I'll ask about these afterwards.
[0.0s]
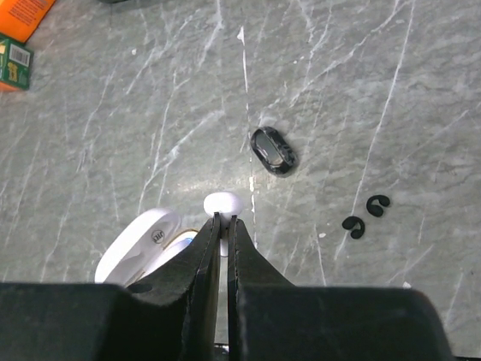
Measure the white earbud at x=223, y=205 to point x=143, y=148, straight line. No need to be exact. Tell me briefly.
About 385 mm.
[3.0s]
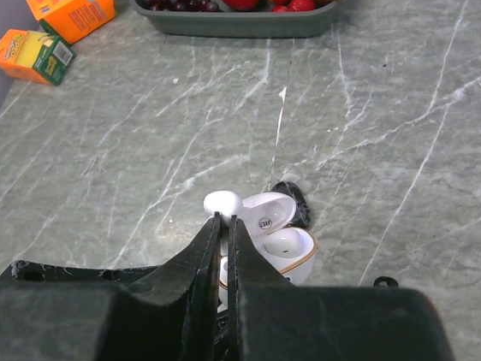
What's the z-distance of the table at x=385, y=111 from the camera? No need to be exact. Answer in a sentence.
The camera is 460 mm from the table at x=385, y=111.
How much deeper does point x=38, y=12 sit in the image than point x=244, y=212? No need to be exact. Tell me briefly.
405 mm behind.
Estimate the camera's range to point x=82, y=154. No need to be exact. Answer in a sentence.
Its depth is about 528 mm.
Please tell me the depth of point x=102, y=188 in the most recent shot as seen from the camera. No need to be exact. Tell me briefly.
Estimated at 499 mm.
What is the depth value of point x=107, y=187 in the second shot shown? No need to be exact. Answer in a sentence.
Point x=107, y=187 in the second shot shown sits about 497 mm away.
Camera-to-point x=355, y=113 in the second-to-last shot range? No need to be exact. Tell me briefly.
Maybe 415 mm.
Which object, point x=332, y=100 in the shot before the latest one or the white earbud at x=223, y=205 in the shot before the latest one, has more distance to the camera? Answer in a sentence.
Point x=332, y=100 in the shot before the latest one is deeper.
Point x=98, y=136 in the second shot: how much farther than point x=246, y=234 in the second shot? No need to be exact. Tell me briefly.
Just about 411 mm.
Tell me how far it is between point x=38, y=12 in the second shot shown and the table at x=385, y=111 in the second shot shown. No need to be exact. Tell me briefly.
Estimated: 583 mm.
